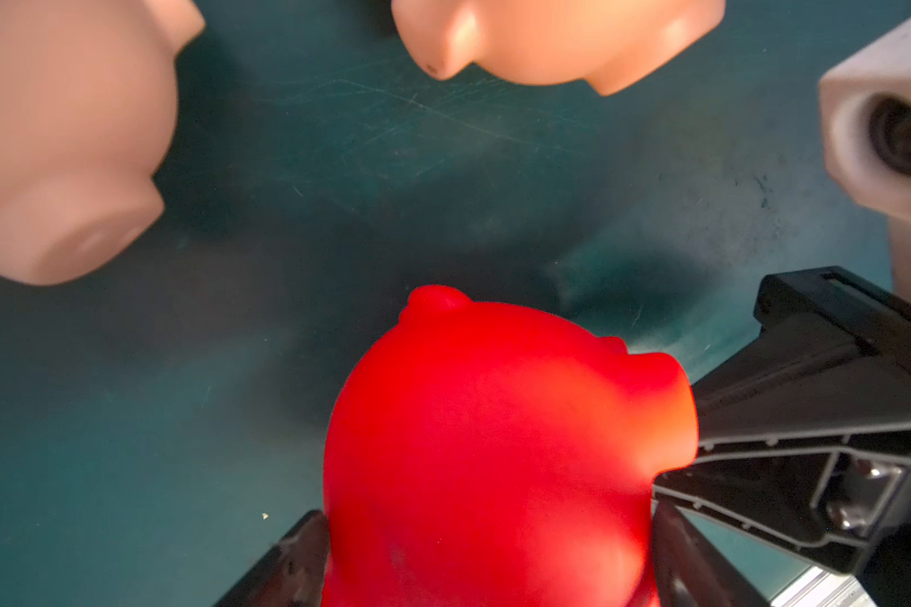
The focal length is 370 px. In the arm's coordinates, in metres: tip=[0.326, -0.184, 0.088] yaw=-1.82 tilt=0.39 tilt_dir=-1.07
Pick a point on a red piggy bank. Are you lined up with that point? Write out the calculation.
Red piggy bank: pixel (506, 431)
Spot straight below the gripper: (488, 496)
Offset right in the image ≈ 0.004 m
Offset up in the image ≈ 0.018 m
Image right, in the arm's axes = (cos(yaw), sin(yaw)) = (cos(-1.82), sin(-1.82)) = (-0.247, -0.969)
Image up, in the arm's axes = (-sin(yaw), cos(yaw)) = (0.969, -0.247)
Move = offset right × image right + offset up × image up = 0.004 × (-0.247, -0.969) + 0.018 × (0.969, -0.247) = (0.016, -0.008) m
Target = tip + move = (0.326, -0.184) + (0.016, -0.008) = (0.342, -0.192) m
Distance to move = √(0.016² + (-0.008)²) = 0.018 m
Lined up (within 0.02 m)? 0.018 < 0.02, so yes
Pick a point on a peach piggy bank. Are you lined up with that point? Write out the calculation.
Peach piggy bank: pixel (551, 11)
Spot straight below the gripper: (488, 496)
Offset right in the image ≈ 0.017 m
Offset up in the image ≈ 0.107 m
Image right, in the arm's axes = (cos(yaw), sin(yaw)) = (cos(-1.82), sin(-1.82)) = (-0.247, -0.969)
Image up, in the arm's axes = (-sin(yaw), cos(yaw)) = (0.969, -0.247)
Move = offset right × image right + offset up × image up = 0.017 × (-0.247, -0.969) + 0.107 × (0.969, -0.247) = (0.099, -0.043) m
Target = tip + move = (0.326, -0.184) + (0.099, -0.043) = (0.425, -0.227) m
Distance to move = √(0.099² + (-0.043)²) = 0.108 m
Lined up (within 0.02 m)? 0.108 ≥ 0.02, so no
